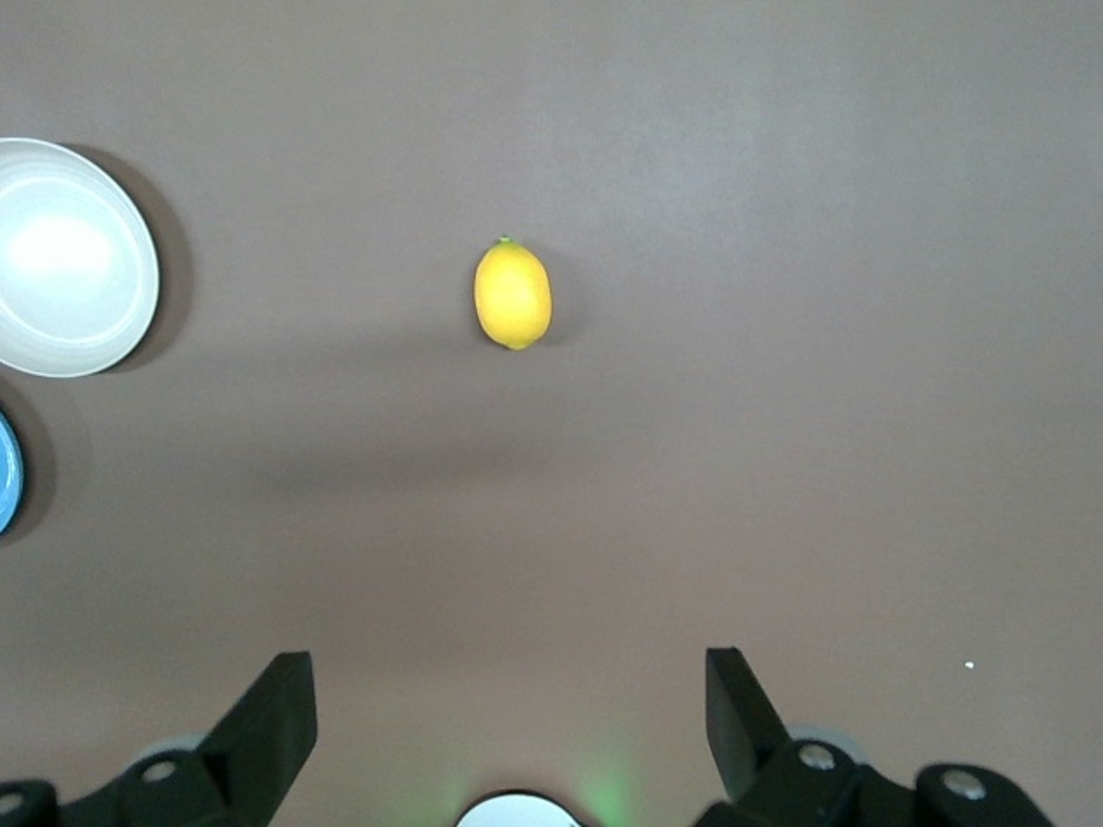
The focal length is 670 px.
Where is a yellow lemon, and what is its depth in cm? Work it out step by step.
Pixel: (510, 276)
Opposite edges: (512, 242), (512, 348)
Apparent size = 348 - 242 = 106 px
Physical size ≈ 8.6 cm
Depth = focal length * physical size / apparent size = 670 * 8.6 / 106 = 54.4 cm
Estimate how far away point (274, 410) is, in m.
0.617
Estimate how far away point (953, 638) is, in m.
0.662
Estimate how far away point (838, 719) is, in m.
0.686
